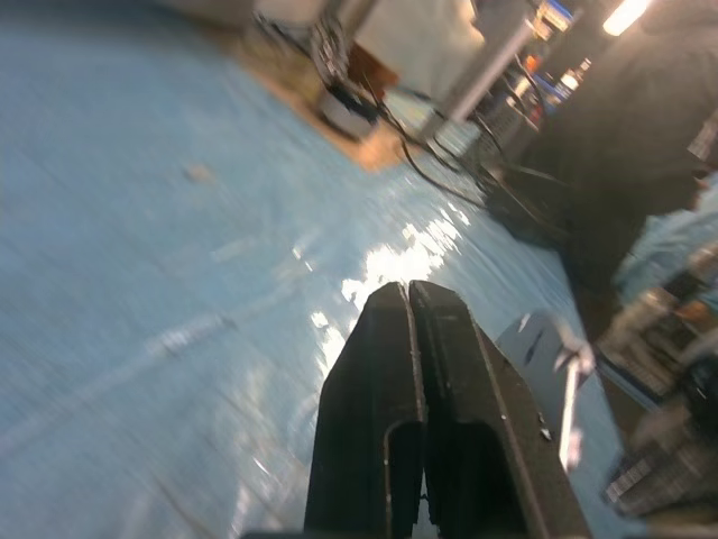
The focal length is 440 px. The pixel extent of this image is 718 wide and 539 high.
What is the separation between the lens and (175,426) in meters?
0.17

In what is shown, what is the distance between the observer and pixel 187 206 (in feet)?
0.91

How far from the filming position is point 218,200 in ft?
0.99

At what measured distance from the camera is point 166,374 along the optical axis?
182 millimetres

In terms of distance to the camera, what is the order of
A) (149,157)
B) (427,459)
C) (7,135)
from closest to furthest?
(427,459) → (7,135) → (149,157)

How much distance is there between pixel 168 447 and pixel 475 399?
0.457ft

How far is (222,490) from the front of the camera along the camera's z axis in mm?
161

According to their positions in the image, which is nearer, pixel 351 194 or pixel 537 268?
pixel 351 194

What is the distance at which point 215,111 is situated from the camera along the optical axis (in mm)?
408

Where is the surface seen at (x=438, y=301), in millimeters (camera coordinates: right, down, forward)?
(14, 6, 82)

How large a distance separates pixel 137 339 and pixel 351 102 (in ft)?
1.55

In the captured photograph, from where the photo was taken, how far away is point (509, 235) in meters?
0.69

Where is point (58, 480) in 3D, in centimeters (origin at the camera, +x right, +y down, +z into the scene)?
(-9.3, 6.5, 13.4)

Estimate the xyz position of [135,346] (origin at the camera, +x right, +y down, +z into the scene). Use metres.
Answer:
(-0.094, 0.032, 0.183)

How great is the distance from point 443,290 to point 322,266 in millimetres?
233

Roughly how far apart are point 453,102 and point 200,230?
500 millimetres

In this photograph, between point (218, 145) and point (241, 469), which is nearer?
point (241, 469)

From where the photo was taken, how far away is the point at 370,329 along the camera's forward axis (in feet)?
0.25

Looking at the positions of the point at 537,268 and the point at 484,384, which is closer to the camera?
the point at 484,384

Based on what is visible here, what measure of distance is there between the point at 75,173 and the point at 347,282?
6.97 inches

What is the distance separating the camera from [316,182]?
419 mm

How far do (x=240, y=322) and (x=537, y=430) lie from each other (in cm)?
18.8

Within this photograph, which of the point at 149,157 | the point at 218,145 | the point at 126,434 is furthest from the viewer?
the point at 218,145
